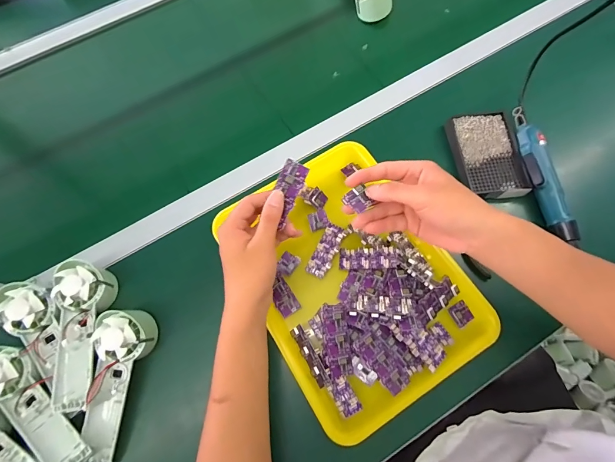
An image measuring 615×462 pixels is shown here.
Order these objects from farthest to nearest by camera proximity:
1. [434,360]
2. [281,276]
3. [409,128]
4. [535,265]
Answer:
[409,128]
[281,276]
[434,360]
[535,265]

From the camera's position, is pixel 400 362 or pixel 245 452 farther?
pixel 400 362

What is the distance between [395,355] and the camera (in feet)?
1.331

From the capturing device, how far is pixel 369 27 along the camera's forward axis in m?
0.621

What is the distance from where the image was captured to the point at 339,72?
579 millimetres

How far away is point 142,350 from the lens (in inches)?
16.08

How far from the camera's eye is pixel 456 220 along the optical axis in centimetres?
31.9

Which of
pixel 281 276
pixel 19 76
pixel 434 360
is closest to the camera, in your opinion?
pixel 434 360

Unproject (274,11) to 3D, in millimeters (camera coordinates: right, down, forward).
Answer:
(-90, -608, 935)

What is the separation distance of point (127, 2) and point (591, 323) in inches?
40.39

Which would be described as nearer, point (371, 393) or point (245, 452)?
point (245, 452)

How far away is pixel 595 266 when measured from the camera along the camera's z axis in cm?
32.0

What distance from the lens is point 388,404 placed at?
15.60 inches

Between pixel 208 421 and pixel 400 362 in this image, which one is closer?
pixel 208 421

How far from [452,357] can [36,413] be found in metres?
0.506

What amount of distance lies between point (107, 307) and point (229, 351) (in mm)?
224

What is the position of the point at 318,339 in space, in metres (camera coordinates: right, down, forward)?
(0.014, 0.135, 0.412)

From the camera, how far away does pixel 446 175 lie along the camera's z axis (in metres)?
0.335

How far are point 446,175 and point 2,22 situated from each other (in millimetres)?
913

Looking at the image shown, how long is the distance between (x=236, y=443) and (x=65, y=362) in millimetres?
245

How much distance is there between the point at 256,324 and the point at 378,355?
6.15 inches

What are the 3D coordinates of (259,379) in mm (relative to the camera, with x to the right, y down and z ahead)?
(-50, 158, 353)

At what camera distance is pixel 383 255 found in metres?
0.435
